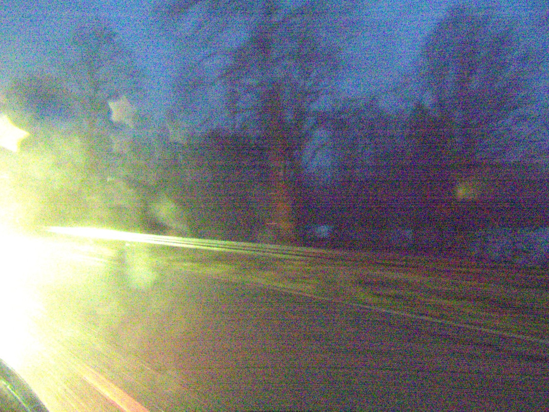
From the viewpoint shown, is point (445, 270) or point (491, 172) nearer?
point (491, 172)

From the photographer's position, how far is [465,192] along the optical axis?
103 feet

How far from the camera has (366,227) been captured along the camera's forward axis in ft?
174

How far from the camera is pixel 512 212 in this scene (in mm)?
29849

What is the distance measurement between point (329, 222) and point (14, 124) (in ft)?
155

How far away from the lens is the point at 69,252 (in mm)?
13968

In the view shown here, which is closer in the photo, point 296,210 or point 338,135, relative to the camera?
point 338,135

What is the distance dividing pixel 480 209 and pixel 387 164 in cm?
3509

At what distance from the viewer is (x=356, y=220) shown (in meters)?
42.0

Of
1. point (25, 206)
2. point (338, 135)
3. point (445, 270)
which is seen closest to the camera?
point (338, 135)

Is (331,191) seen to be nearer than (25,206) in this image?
Yes

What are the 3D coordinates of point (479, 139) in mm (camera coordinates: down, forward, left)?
(-5898, 31190, -18918)

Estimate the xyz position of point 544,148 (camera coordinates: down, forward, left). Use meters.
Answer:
(-5.33, 32.33, -25.90)

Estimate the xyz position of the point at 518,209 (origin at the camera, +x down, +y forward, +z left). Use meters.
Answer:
(0.30, 29.49, -21.32)

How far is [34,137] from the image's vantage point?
179ft

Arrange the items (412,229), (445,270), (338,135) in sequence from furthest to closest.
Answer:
(412,229) > (445,270) > (338,135)

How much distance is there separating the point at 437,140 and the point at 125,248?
30.9 m

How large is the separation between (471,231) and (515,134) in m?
9.22

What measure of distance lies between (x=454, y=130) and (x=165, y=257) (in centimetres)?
3075

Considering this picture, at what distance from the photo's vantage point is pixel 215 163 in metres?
17.6

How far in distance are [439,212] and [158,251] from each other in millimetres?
32788

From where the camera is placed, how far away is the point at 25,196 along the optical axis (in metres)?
54.3

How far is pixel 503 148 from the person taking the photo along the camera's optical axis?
31.0 m
